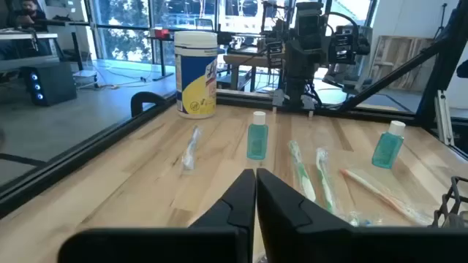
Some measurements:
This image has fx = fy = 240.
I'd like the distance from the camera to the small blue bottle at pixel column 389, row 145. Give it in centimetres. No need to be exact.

43cm

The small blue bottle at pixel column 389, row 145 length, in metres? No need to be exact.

0.09m

